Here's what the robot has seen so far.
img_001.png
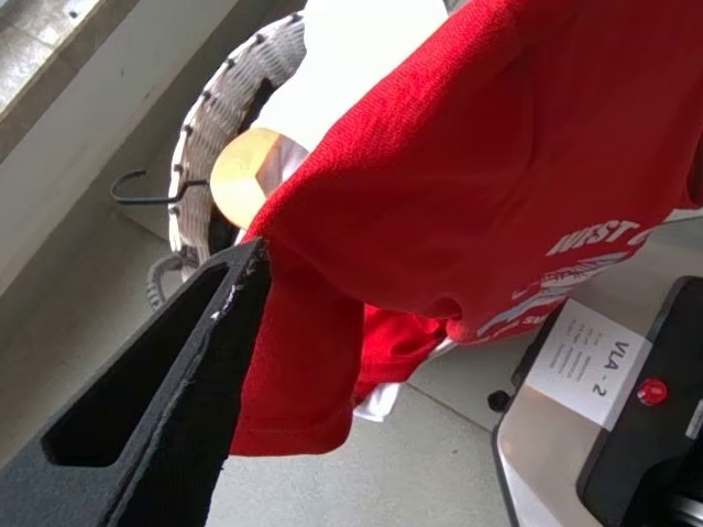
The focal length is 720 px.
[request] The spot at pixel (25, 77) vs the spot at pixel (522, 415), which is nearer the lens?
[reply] The spot at pixel (522, 415).
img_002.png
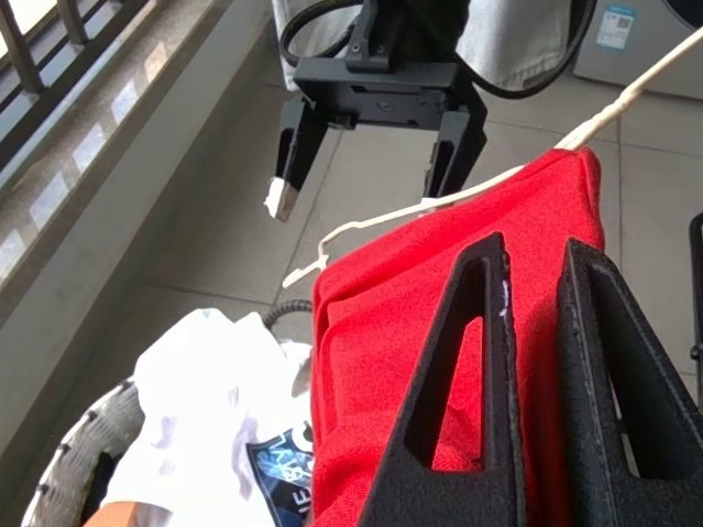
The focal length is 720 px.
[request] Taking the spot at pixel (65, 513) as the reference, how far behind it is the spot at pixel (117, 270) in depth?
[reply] About 0.524 m.
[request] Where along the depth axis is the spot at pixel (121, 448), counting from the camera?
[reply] About 0.786 m.
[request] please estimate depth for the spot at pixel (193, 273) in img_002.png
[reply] About 1.336 m.
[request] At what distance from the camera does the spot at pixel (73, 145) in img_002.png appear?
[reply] About 1.131 m.
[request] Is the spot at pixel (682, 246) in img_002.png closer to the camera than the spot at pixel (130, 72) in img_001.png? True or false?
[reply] False.
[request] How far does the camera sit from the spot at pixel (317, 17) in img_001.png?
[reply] About 0.729 m.
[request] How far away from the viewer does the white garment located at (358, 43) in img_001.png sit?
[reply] About 0.711 m.
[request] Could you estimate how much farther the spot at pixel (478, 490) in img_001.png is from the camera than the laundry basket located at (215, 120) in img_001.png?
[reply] About 0.157 m.
